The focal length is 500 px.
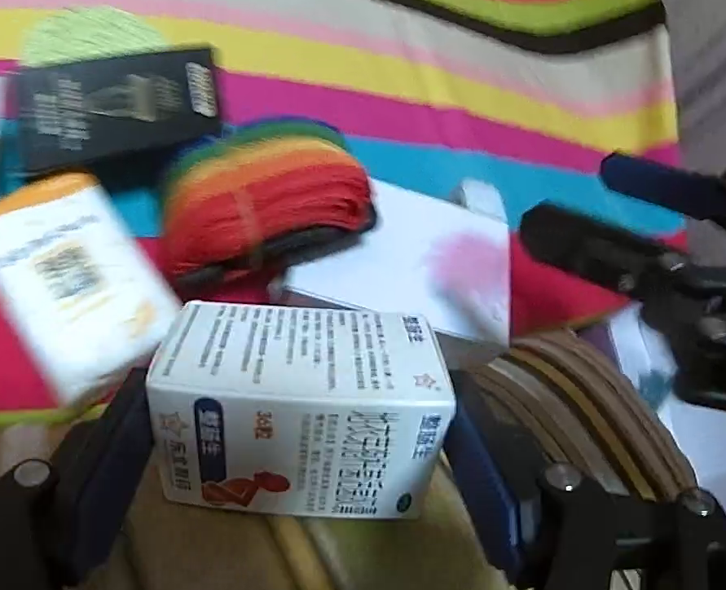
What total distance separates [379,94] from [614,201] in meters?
0.27

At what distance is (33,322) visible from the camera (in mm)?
126

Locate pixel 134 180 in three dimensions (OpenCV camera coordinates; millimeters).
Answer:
(-95, -47, 190)

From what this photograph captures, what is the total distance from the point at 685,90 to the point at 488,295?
1100 mm

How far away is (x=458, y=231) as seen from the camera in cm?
20.6

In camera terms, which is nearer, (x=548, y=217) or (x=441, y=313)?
(x=548, y=217)

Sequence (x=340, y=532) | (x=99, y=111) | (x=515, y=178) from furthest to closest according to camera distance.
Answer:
(x=515, y=178) → (x=99, y=111) → (x=340, y=532)

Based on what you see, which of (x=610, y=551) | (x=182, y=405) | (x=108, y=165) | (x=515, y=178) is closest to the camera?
(x=610, y=551)

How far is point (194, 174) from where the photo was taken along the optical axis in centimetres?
16.4

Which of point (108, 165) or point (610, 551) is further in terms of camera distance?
point (108, 165)

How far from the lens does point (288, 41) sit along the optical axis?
285 mm

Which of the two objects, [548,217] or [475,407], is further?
[548,217]

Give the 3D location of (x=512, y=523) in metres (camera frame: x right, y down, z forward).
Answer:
(0.025, 0.038, 0.074)

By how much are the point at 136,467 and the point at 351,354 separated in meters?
0.05

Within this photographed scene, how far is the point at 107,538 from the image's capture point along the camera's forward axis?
73 mm

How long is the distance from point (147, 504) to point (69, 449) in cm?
4.0

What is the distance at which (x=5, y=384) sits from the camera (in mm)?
134

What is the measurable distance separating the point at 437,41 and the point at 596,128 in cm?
23.1

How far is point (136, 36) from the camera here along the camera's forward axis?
20.5cm

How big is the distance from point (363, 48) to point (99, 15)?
187mm

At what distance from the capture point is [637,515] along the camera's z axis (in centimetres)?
7.4

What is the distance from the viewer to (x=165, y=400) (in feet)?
0.32

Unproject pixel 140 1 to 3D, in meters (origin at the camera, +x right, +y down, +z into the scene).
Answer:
(-0.128, -0.173, 0.237)
